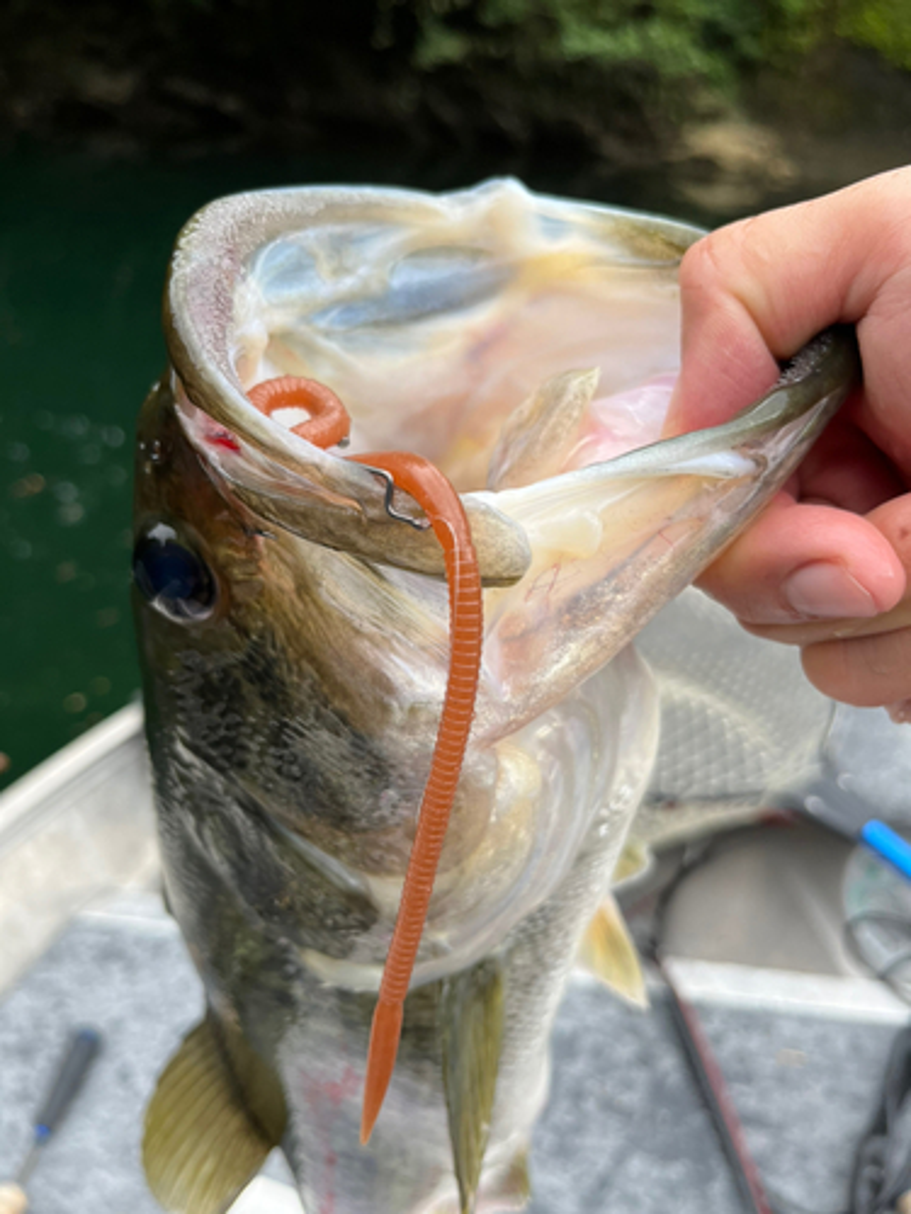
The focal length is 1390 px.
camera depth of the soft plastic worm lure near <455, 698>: 8.3 inches
